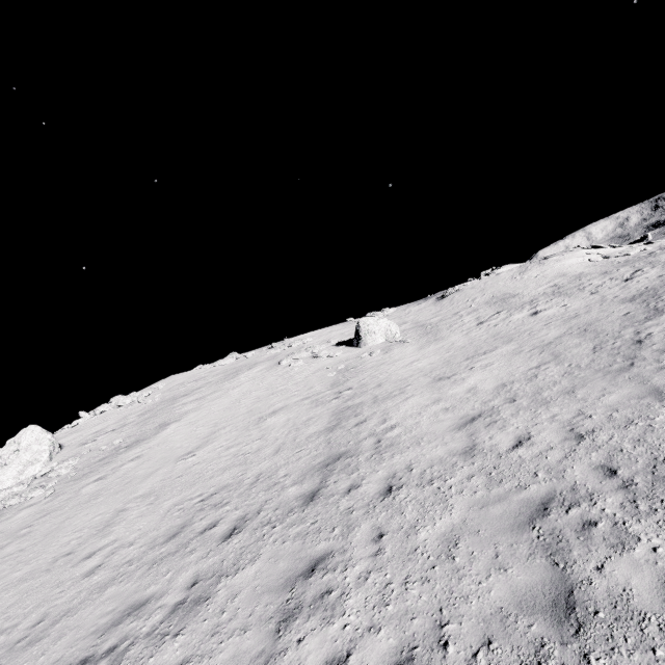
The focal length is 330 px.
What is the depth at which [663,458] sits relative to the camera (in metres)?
5.39

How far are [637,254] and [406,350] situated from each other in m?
22.4

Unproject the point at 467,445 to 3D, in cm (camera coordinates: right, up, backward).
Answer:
(333, -279, -823)

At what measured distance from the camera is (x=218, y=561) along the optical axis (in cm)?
739

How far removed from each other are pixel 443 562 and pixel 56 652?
7.74m

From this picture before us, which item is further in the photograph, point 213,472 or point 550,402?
point 213,472

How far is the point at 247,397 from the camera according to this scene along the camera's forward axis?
20750 millimetres

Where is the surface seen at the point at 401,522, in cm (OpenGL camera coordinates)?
(133, -366, -641)

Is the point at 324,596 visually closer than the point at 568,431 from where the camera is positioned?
Yes

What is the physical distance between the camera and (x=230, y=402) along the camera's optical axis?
20844 millimetres

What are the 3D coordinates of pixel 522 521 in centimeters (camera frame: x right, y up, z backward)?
(303, -302, -532)

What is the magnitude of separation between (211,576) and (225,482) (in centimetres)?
449

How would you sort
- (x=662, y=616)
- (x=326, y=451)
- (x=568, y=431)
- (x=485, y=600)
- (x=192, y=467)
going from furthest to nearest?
(x=192, y=467) → (x=326, y=451) → (x=568, y=431) → (x=485, y=600) → (x=662, y=616)

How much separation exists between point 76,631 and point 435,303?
33842 millimetres

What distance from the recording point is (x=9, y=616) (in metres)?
8.23

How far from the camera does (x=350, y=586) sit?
5.39 metres

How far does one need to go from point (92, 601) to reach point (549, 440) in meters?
10.9

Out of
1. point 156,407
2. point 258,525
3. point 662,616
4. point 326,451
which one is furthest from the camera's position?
point 156,407

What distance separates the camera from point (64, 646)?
259 inches

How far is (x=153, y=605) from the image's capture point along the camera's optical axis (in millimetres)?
6797

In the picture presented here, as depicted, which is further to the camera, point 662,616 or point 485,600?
point 485,600

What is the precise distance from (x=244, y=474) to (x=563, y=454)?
370 inches

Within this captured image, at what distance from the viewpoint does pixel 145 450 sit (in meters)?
17.4
